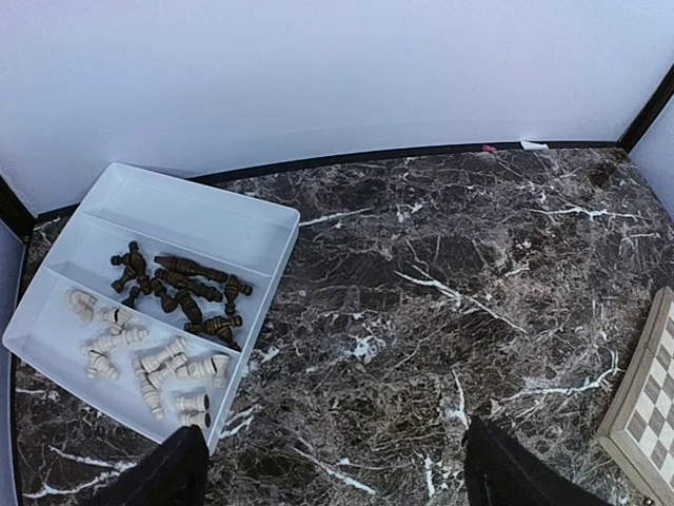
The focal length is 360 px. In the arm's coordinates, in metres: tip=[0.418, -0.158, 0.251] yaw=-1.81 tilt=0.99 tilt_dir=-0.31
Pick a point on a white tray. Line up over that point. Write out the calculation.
White tray: at (200, 190)
Spot straight below the gripper: (309, 456)
Error right in the picture ≈ -0.132 m
Error up in the picture ≈ 0.274 m
Picture right, in the arm's axes = (cos(yaw), sin(yaw)) = (cos(-1.81), sin(-1.81)) = (-0.237, -0.972)
Picture up, in the arm's axes = (-sin(yaw), cos(yaw)) = (0.972, -0.237)
Move = error right × picture right + error up × picture up = -0.132 × (-0.237, -0.972) + 0.274 × (0.972, -0.237) = (0.298, 0.063) m
New position = tip + move = (0.418, -0.158) + (0.298, 0.063) = (0.716, -0.095) m
Length of the move = √(0.298² + 0.063²) = 0.305 m
Already lined up (within 0.02 m)? 0.305 ≥ 0.02, so no
